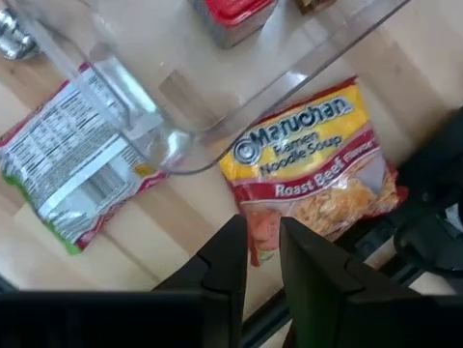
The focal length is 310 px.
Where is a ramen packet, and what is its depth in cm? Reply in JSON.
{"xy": [307, 169], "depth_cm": 25.1}
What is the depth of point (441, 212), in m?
0.256
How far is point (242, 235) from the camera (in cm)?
8.6
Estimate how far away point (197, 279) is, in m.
0.062
